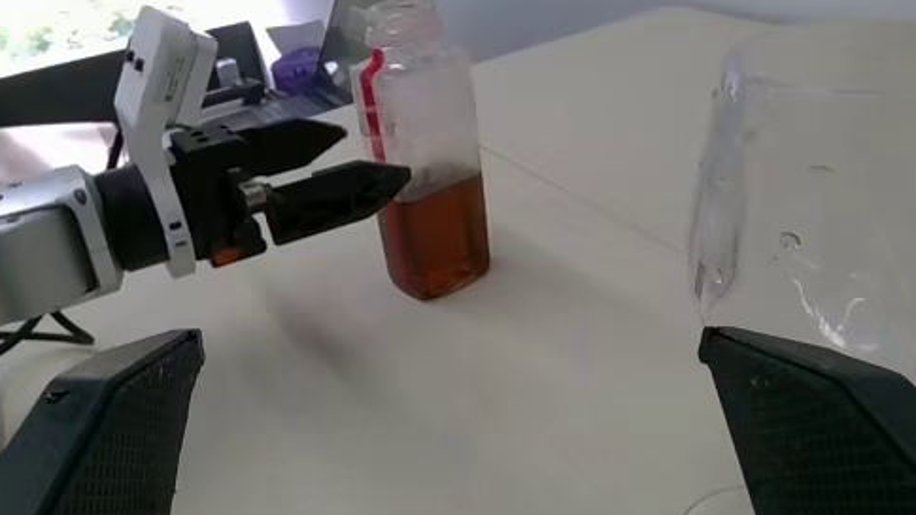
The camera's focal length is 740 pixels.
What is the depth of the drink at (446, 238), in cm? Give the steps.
Real span ≈ 5.7 cm
Opposite edges: (388, 258), (485, 226)
Span in the image = √((485 − 388)² + (258 − 226)²) = 102 px
Distance = focal length × real span / span in the image = 740 × 5.7 / 102 = 41.4 cm
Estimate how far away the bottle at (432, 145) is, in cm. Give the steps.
Real span ≈ 5.4 cm
Opposite edges: (373, 154), (476, 140)
Span in the image = √((476 − 373)² + (154 − 140)²) = 104 px
Distance = focal length × real span / span in the image = 740 × 5.4 / 104 = 38.4 cm
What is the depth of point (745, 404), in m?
0.09
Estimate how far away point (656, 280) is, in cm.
39.0
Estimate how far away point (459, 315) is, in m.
0.40
